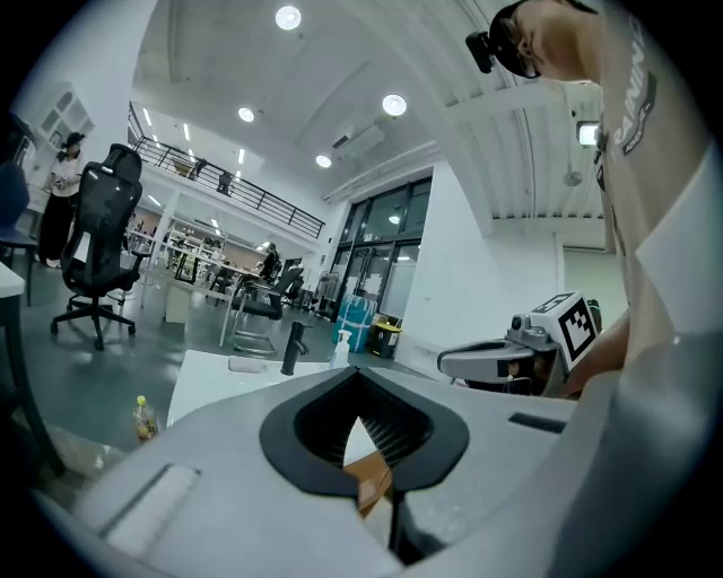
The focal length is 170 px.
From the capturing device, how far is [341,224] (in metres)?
5.962

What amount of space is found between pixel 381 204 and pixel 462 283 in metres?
3.854

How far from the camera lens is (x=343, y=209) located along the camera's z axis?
5973 mm

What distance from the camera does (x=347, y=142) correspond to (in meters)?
4.034

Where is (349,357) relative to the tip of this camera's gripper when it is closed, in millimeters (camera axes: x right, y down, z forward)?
(-147, 975, 2263)

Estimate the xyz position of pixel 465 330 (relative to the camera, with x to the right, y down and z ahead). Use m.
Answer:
(1.601, 0.648, 2.263)

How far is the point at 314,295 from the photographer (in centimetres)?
554.6

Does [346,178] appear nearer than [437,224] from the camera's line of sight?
No

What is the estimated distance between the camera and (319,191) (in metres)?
6.521

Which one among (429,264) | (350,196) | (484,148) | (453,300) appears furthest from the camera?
(350,196)

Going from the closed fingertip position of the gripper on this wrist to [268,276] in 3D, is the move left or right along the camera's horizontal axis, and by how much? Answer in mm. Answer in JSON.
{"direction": "left", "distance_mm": 1895}

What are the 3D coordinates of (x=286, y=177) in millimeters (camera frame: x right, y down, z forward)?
(-2799, -4224, 5595)

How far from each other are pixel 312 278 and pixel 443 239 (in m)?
4.577

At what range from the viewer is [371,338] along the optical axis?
2979mm

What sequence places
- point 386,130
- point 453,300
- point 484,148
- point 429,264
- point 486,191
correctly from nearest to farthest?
point 484,148, point 486,191, point 453,300, point 429,264, point 386,130

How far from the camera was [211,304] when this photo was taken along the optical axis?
2490 mm

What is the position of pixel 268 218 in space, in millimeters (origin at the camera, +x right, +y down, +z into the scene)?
(-3075, -2335, 5134)

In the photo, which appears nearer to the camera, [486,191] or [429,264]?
[486,191]

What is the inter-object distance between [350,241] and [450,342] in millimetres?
4344

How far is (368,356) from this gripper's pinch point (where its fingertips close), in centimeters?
276.0

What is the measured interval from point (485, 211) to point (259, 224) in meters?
6.045

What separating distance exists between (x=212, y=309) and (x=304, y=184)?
5.912 m

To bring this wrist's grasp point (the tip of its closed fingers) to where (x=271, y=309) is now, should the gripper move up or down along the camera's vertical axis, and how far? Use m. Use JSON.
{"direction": "down", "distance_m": 0.187}

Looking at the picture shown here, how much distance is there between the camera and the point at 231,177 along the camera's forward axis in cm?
425.2

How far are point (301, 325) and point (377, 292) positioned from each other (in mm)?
3706

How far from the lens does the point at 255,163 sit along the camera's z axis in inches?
197.26
